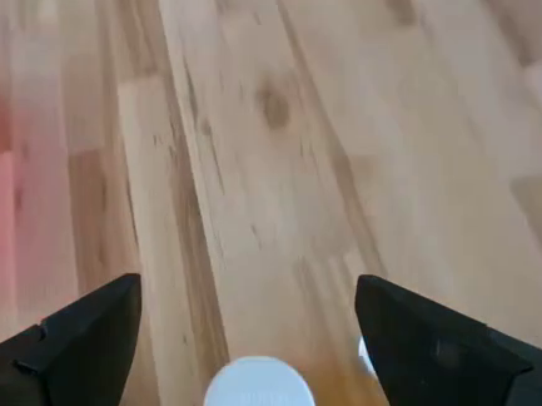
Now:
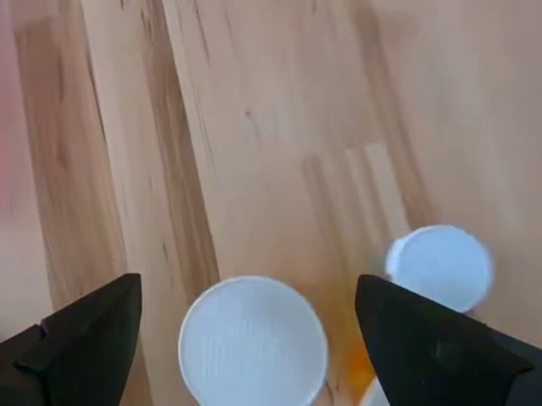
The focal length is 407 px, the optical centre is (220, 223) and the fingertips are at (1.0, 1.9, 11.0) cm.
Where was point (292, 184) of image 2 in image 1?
[287, 283]
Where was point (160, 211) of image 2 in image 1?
[181, 305]
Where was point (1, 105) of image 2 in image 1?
[54, 214]
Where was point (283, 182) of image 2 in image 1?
[280, 281]
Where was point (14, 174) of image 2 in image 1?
[60, 269]
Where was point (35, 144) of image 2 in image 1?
[80, 246]
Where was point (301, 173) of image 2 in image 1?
[293, 274]
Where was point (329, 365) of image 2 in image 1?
out of view
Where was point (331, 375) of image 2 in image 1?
out of view
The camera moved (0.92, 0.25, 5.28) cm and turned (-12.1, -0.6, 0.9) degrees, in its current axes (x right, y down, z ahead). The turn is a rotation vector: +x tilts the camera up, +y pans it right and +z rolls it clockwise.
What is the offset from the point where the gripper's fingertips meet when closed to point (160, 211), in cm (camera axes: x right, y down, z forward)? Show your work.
Match in image 1: (181, 305)
Lens distortion: small
With the camera's turn undone = (181, 305) rotated by (12.1, 0.6, -0.9) degrees = (187, 218)
Disparity in x = 187 - 160 = 27 px
Pixels from centre = 187 - 220 = -33 px
Depth = (focal length · move right - pixels from centre · move ahead) / disparity = (407 · 0.92 - (-33) · 5.28) / 27 = (374.44 - (-174.24)) / 27 = 548.68 / 27 = 20.3 cm
Right of the camera = (x - centre x) · depth / focal length = (160 - 220) · 20.3 / 407 = -3.0 cm
Down from the camera = (y - centre y) · depth / focal length = (211 - 223) · 20.3 / 407 = -0.6 cm
From the fingertips = (right, down, depth) - fingertips = (-3.0, -0.6, 20.3) - (1.0, 1.9, 11.0) = (-4.0, -2.5, 9.3) cm
Would closing now pinch that exact spot? no
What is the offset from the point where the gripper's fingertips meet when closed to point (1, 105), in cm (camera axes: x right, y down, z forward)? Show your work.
Match in image 1: (54, 214)
Lens distortion: small
With the camera's turn undone = (54, 214) rotated by (12.1, 0.6, -0.9) degrees = (54, 129)
Disparity in x = 54 - 1 = 53 px
Pixels from centre = 54 - 220 = -166 px
Depth = (focal length · move right - pixels from centre · move ahead) / disparity = (407 · 0.92 - (-166) · 5.28) / 53 = (374.44 - (-876.48)) / 53 = 1250.92 / 53 = 23.6 cm
Right of the camera = (x - centre x) · depth / focal length = (1 - 220) · 23.6 / 407 = -12.7 cm
Down from the camera = (y - centre y) · depth / focal length = (105 - 223) · 23.6 / 407 = -6.8 cm
From the fingertips = (right, down, depth) - fingertips = (-12.7, -6.8, 23.6) - (1.0, 1.9, 11.0) = (-13.7, -8.7, 12.6) cm
Would closing now pinch that exact spot? no
